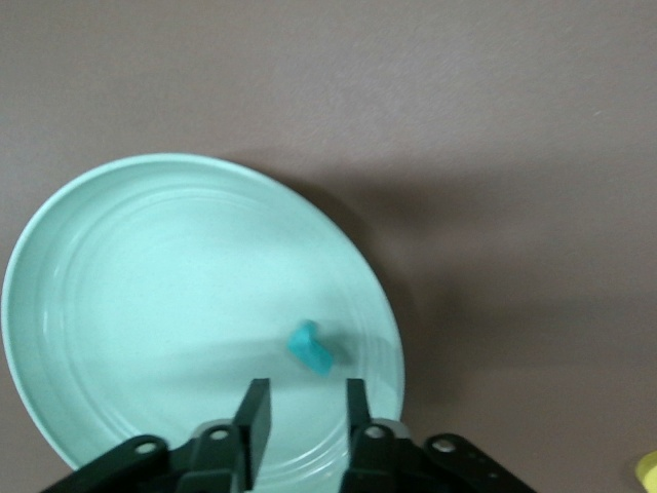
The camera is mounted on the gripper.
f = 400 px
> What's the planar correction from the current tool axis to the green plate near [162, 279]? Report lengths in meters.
It's 0.074 meters left and 0.045 meters up.
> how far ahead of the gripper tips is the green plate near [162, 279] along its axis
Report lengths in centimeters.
3.7 centimeters forward.
